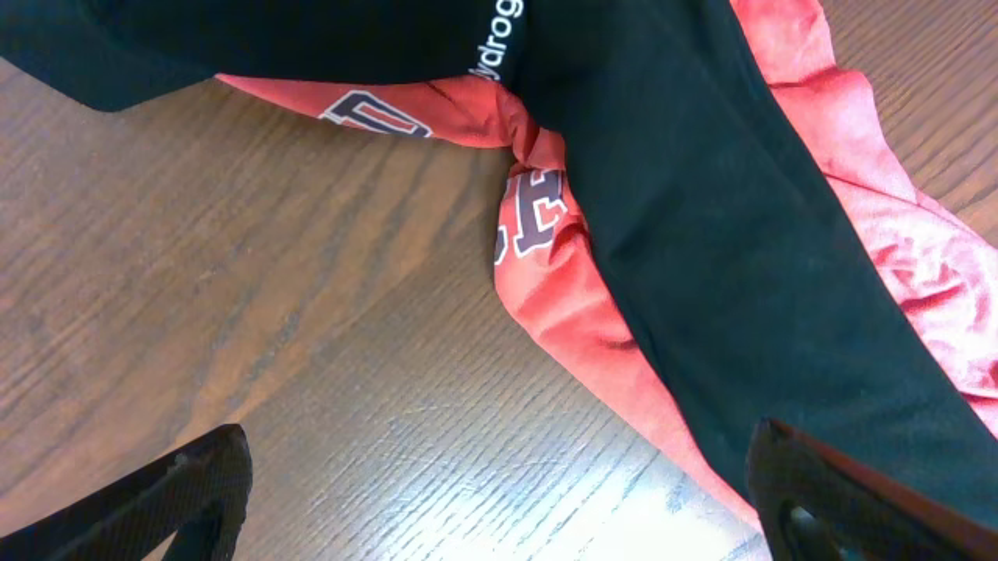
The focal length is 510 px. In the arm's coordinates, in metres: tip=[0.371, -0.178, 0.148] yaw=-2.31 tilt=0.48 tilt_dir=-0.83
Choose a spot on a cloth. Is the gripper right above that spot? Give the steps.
Cloth: pixel (933, 259)
Spot straight below the gripper: (481, 365)
Error right in the image ≈ 0.224 m
Error up in the image ≈ 0.054 m
Image right, in the arm's axes = (cos(yaw), sin(yaw)) = (cos(-2.31), sin(-2.31)) = (-0.674, -0.739)
Image up, in the arm's axes = (-sin(yaw), cos(yaw)) = (0.739, -0.674)
Move = error right × image right + error up × image up = 0.224 × (-0.674, -0.739) + 0.054 × (0.739, -0.674) = (-0.111, -0.202) m
Target = tip + move = (0.371, -0.178) + (-0.111, -0.202) = (0.260, -0.380) m
Length of the move = √((-0.111)² + (-0.202)²) = 0.230 m
Lined up (within 0.02 m)? 0.230 ≥ 0.02, so no
